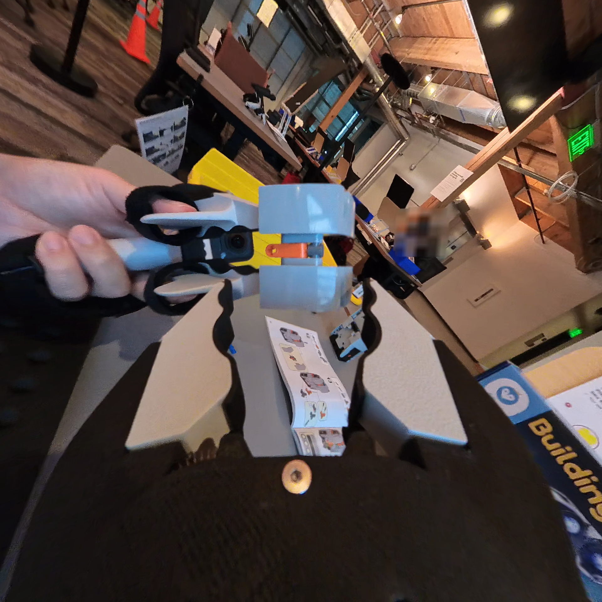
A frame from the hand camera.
Question: Estimate the extra distance from the camera to the spot at (539, 78) compared with the spot at (165, 53).
Answer: 1115 mm

Question: From where this photo was taken, how far away is the spot at (203, 329)?
Answer: 95 mm

Question: Looking at this photo, what's the depth of the spot at (151, 16)?
Answer: 4766 mm

